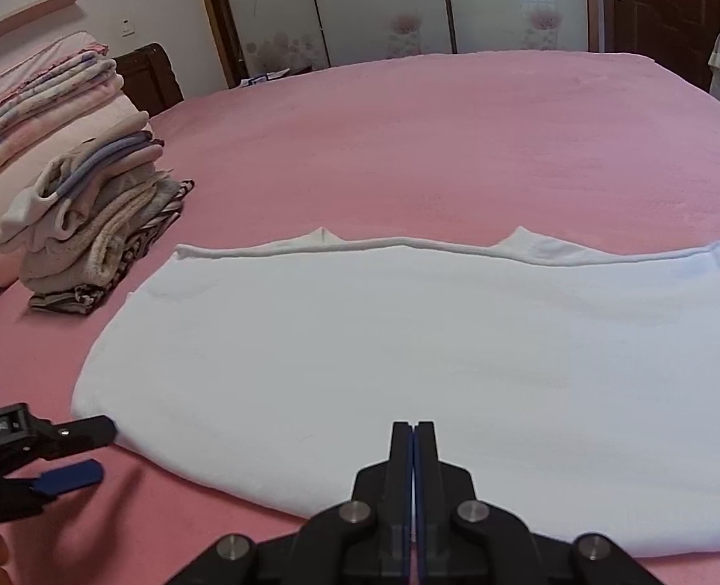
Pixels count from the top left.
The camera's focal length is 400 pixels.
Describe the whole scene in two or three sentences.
A large white piece of fabric is spread out on a pink bed, with a stack of folded cloth items at the left. Black gripper jaws are visible at the bottom, and another black and blue gripper reaches in from the left. Pale panels with a floral design stand in the background.
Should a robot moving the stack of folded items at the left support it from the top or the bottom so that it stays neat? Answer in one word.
Bottom
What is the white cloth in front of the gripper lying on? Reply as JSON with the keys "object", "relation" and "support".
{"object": "white cloth", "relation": "on", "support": "pink bed"}
I need to know which of the pink bed near 476,132 and pixel 663,307 is farther from the camera.
the pink bed near 476,132
